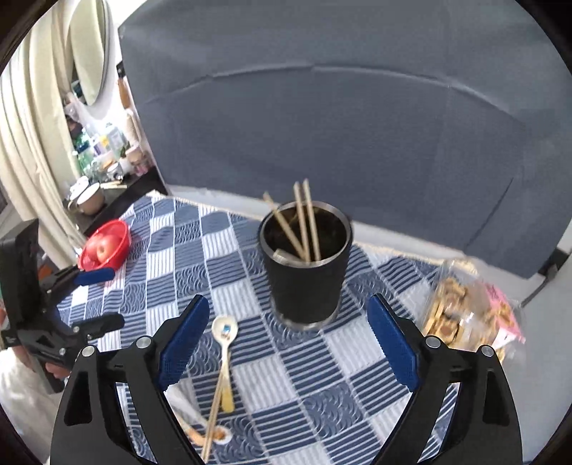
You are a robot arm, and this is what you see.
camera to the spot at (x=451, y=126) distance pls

roughly 22.4 centimetres

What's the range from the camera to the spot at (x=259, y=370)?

roughly 27.6 centimetres

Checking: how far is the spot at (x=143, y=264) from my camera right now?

roughly 43.3 centimetres

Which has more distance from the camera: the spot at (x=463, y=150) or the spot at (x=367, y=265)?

the spot at (x=367, y=265)

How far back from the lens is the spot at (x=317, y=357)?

roughly 28.3 centimetres

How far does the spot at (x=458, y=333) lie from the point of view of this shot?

roughly 22.9 centimetres

